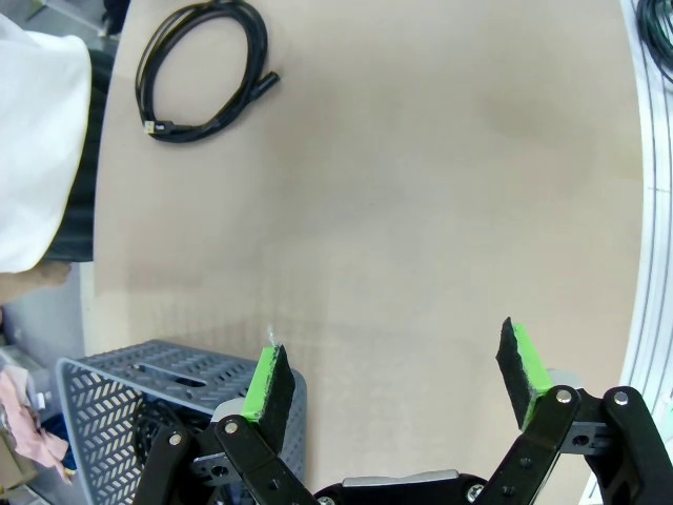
The spot at [140, 62] appears at a camera distance of 15.0 inches.
The spot at [640, 169] sits 10.4 inches from the camera.
The depth at the spot at [171, 193] is 14.9 inches.
Measured from the camera, the spot at [116, 294] is 16.1 inches away.
